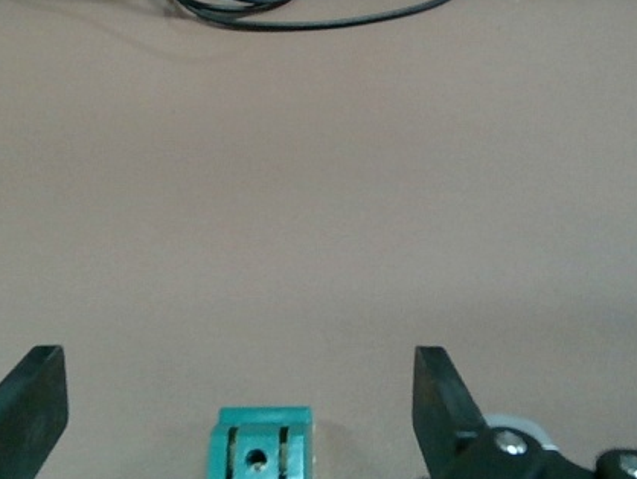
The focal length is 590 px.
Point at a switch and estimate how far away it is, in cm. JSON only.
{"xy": [259, 475], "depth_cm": 23.4}
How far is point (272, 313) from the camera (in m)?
0.33
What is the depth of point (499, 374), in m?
0.30
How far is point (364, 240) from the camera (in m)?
0.35
